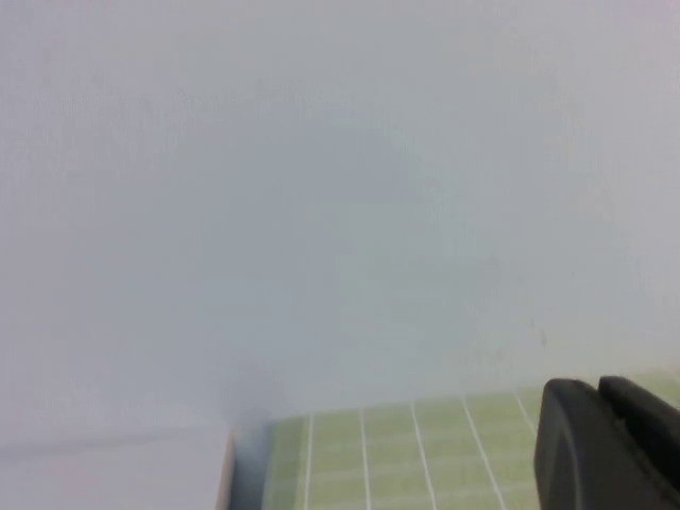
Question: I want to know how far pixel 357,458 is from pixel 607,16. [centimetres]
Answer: The distance is about 41.9 centimeters.

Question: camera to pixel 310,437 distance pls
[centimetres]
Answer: The depth is 60.7 centimeters.

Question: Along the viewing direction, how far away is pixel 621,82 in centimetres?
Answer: It's 53.3 centimeters away.

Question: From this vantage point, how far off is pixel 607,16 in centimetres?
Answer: The depth is 51.4 centimeters.

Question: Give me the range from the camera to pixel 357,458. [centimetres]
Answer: 56.1 centimeters.

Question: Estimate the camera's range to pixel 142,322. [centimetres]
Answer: 59.6 centimeters.

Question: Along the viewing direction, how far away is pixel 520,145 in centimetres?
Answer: The depth is 54.8 centimeters.

